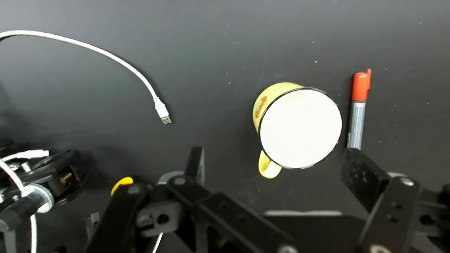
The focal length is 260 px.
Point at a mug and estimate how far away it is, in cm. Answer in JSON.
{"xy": [297, 118], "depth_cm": 28.7}
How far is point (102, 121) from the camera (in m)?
0.365
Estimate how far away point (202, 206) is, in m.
0.091
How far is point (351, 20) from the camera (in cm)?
34.2
